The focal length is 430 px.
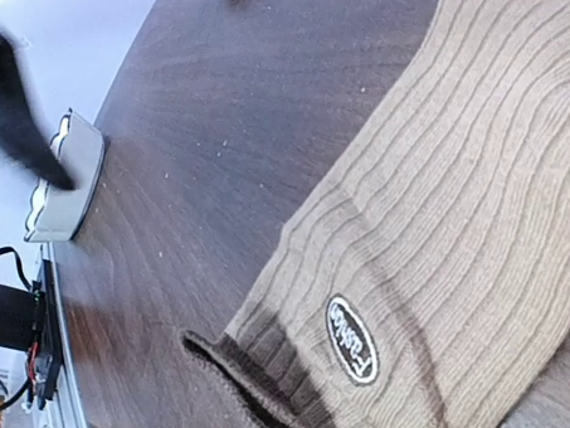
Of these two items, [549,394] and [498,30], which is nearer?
[549,394]

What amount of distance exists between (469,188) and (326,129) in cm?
6.2

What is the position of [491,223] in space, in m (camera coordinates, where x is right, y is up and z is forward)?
(0.044, -0.002, 0.083)

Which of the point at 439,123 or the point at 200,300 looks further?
the point at 200,300

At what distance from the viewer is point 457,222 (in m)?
0.090

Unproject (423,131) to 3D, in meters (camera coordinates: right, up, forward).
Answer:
(0.036, 0.022, 0.106)

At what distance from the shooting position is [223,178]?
7.33 inches

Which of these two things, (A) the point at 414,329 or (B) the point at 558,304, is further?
(A) the point at 414,329

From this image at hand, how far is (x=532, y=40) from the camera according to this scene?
85 millimetres

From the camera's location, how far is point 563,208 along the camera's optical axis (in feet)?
0.231

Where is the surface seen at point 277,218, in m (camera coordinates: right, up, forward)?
(-0.003, -0.002, 0.146)

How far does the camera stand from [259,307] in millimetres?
135

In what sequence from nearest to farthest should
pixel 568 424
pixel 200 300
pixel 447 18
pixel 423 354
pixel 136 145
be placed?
pixel 568 424, pixel 423 354, pixel 447 18, pixel 200 300, pixel 136 145

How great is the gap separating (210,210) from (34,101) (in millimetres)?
458

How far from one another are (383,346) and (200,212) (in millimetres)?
121

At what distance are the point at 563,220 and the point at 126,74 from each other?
0.484 m

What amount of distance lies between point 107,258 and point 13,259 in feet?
1.239

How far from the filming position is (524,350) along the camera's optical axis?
0.071 metres

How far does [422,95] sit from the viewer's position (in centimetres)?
11.0

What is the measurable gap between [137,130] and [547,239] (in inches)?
12.37

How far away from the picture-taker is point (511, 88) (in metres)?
0.087

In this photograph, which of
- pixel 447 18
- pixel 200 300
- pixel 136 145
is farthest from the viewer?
pixel 136 145

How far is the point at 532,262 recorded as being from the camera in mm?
74
